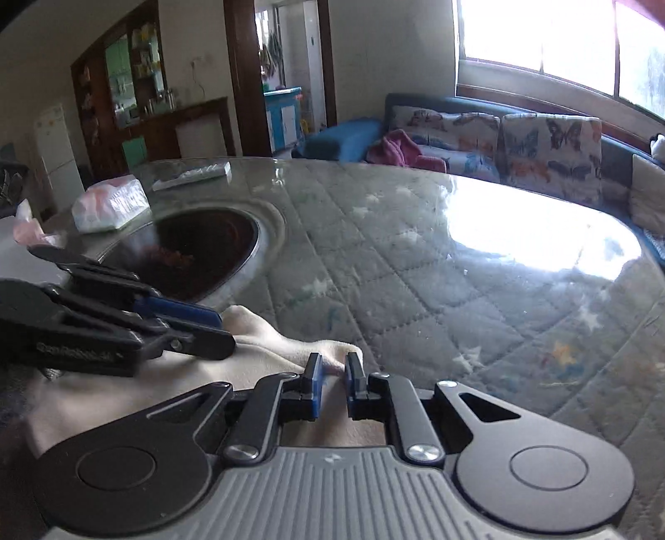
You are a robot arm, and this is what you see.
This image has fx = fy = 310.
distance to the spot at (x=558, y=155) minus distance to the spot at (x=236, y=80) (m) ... -0.73
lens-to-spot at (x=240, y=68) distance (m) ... 1.89
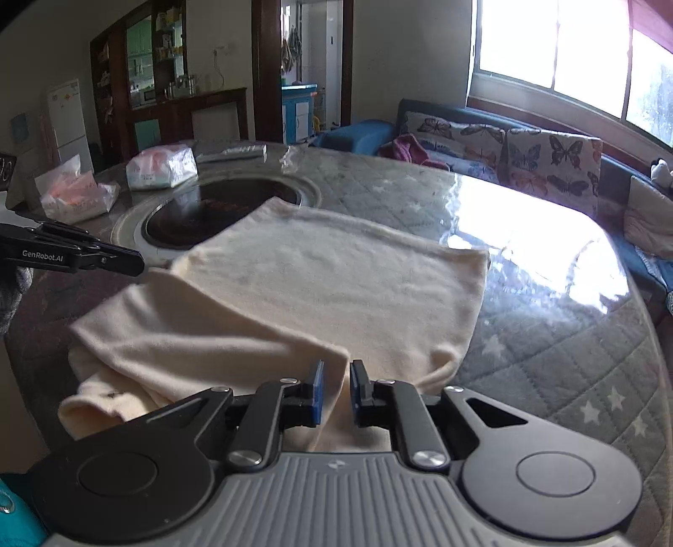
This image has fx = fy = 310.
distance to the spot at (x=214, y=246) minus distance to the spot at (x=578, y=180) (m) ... -0.98
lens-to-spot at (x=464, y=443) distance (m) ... 0.07
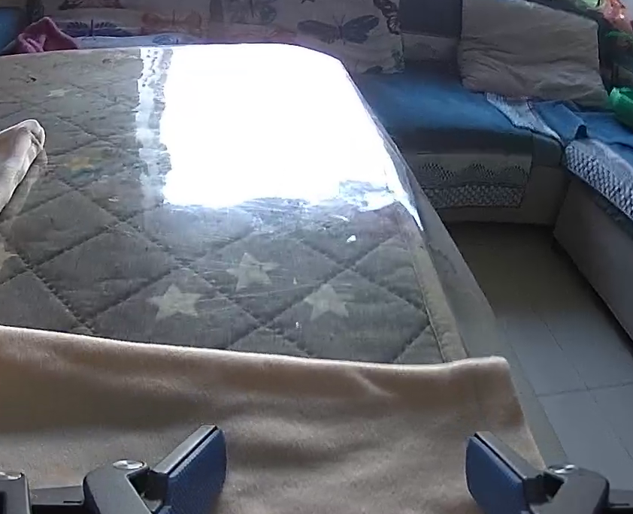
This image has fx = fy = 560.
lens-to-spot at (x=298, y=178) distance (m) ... 0.33
